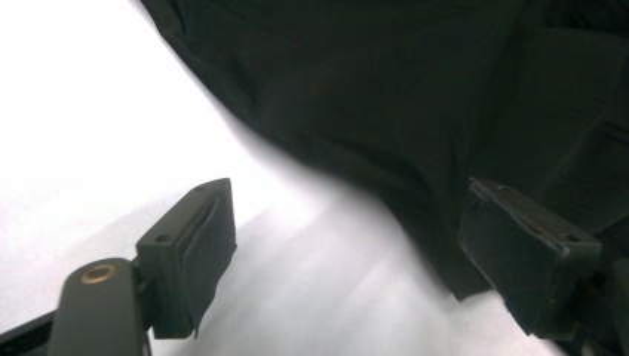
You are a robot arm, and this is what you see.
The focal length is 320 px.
[request] Estimate the distance between the camera and the surface at (519, 260).
[reply] roughly 7 centimetres
[request] camera-to-surface at (562, 181) minus camera-to-surface at (583, 330)?
[reply] roughly 11 centimetres
[request] How far is the surface at (242, 297) from me, looking through this camera?
[reply] roughly 12 centimetres
[request] Checking: how far is the surface at (576, 245) from the surface at (494, 335)?
[reply] roughly 9 centimetres
[request] hey which is further back, the surface at (494, 335) or the surface at (576, 245)
[reply] the surface at (494, 335)
[request] Tell me the distance from the camera to the surface at (324, 307).
[reply] roughly 13 centimetres
[request] how far away is the surface at (583, 330) from the surface at (324, 307)
[reply] roughly 8 centimetres
